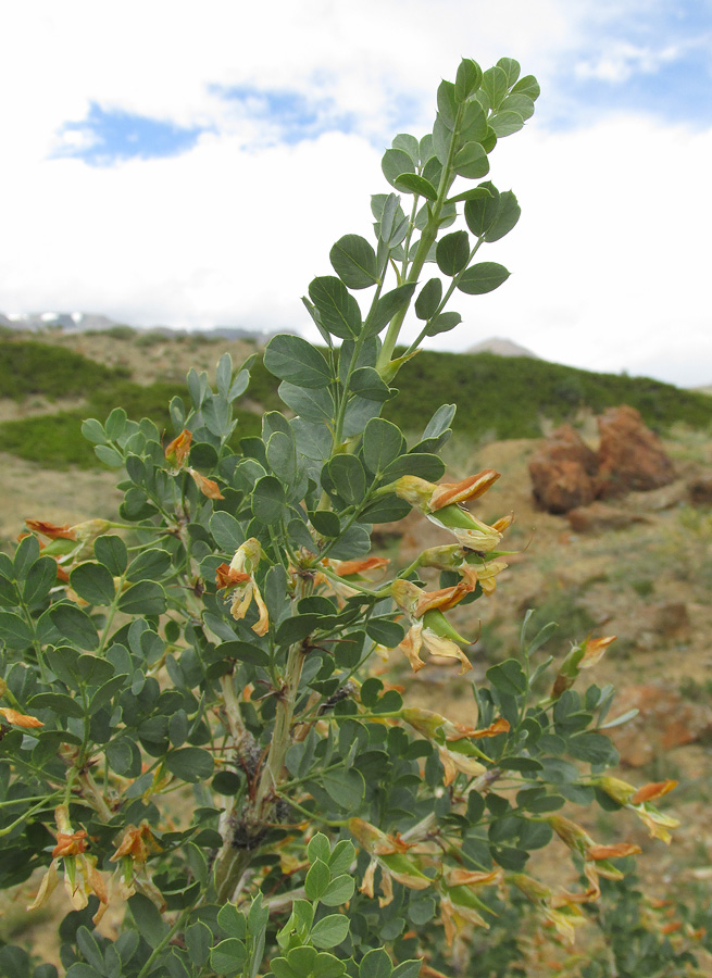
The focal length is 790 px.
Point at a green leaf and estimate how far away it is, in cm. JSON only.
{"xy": [297, 361], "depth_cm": 20.0}
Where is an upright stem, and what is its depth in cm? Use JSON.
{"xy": [283, 714], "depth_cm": 21.4}
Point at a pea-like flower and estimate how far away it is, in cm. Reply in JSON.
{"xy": [452, 508], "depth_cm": 19.6}
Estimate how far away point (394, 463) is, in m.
0.195
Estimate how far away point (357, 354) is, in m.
0.197
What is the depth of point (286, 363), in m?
0.199
